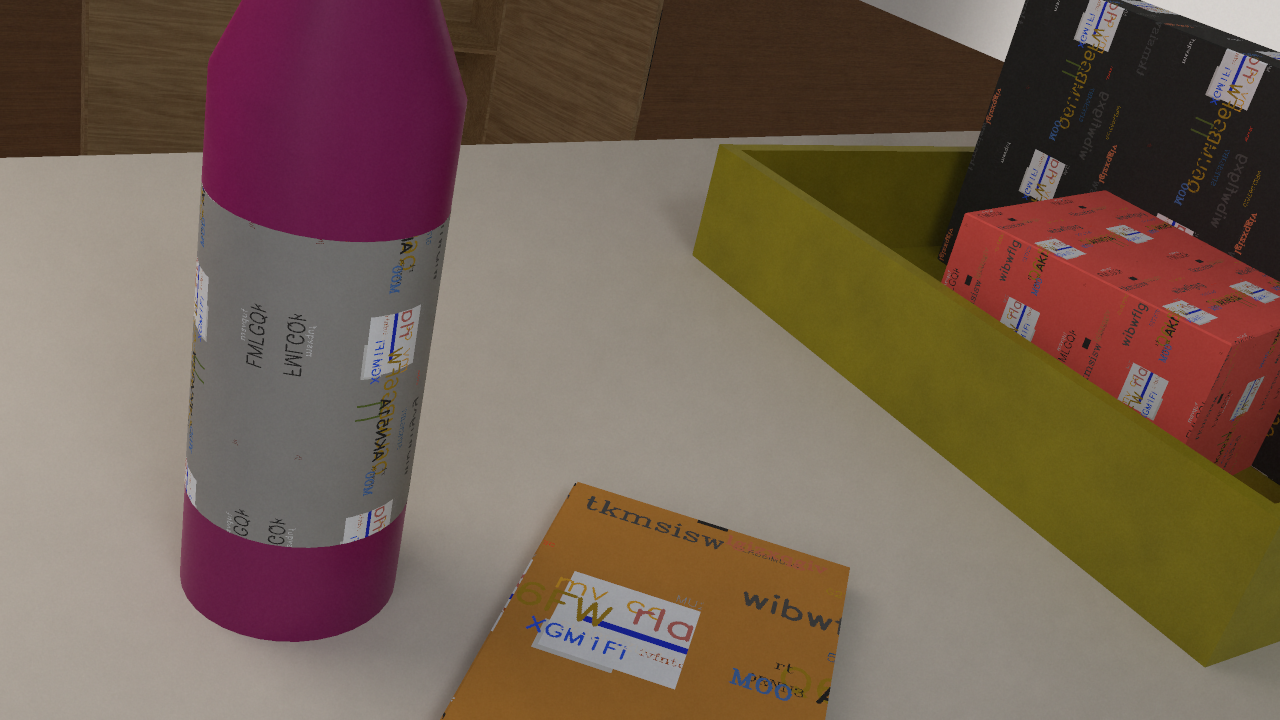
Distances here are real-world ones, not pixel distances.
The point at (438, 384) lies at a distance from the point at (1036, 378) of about 28 centimetres.
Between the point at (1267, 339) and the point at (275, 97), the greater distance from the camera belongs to the point at (1267, 339).
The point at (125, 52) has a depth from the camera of 234 centimetres.
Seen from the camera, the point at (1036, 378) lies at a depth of 60 centimetres.
